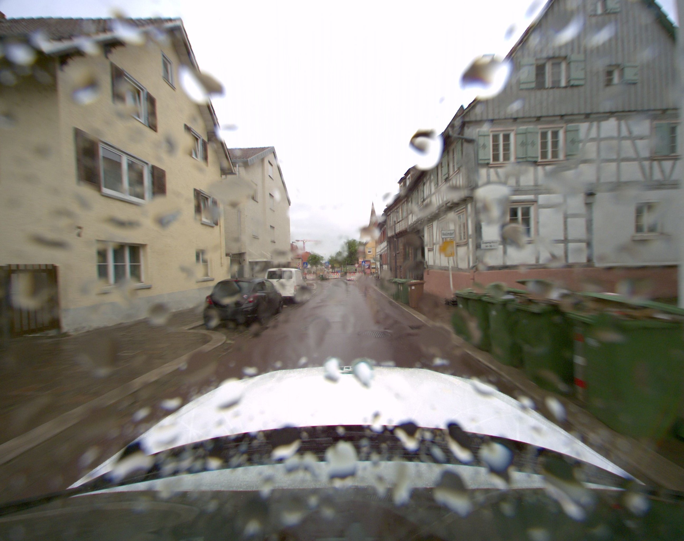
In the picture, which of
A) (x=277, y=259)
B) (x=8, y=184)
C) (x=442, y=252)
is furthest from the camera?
(x=277, y=259)

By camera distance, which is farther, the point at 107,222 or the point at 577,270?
the point at 577,270

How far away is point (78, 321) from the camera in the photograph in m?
6.70

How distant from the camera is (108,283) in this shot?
7823mm

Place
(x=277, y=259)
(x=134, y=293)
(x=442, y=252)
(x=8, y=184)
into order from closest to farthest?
(x=8, y=184)
(x=134, y=293)
(x=442, y=252)
(x=277, y=259)

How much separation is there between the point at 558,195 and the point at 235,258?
17532 millimetres

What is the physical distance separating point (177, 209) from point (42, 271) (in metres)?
5.17

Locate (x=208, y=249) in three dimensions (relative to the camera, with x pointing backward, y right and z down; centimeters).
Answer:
(-1296, -699, -97)

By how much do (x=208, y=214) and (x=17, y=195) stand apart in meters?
6.97

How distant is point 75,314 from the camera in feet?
21.7

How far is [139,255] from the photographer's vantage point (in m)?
8.97

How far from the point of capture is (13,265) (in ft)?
21.1

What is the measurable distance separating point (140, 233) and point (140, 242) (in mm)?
296

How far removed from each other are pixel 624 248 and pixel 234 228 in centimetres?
1958

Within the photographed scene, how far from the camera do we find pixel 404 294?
11.7 meters

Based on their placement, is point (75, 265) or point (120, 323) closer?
point (75, 265)

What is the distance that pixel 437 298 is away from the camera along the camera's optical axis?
1257cm

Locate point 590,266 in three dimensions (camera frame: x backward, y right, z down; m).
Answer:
(-9.07, 8.66, -0.08)

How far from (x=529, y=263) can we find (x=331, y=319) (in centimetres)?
741

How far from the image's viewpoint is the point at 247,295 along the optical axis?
24.6 ft

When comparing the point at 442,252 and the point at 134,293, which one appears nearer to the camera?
the point at 134,293

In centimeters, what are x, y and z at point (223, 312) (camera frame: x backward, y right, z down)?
(-733, -353, 124)

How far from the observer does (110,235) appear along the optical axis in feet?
25.2
